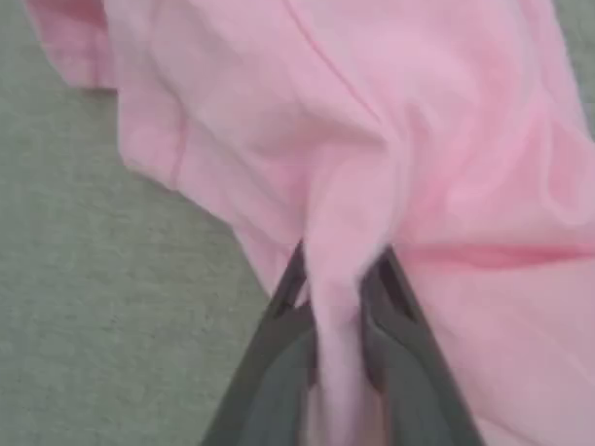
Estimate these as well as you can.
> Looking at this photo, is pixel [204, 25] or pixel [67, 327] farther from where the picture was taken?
pixel [67, 327]
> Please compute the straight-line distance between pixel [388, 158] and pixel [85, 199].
roughly 0.116 m
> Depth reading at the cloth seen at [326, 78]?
roughly 0.089 m
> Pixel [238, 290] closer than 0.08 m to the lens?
no
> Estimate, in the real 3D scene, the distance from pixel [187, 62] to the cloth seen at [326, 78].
roughly 0.032 m
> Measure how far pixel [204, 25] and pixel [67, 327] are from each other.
roughly 0.110 m
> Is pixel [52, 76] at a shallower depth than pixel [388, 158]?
no
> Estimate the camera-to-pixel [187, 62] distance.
roughly 0.102 m
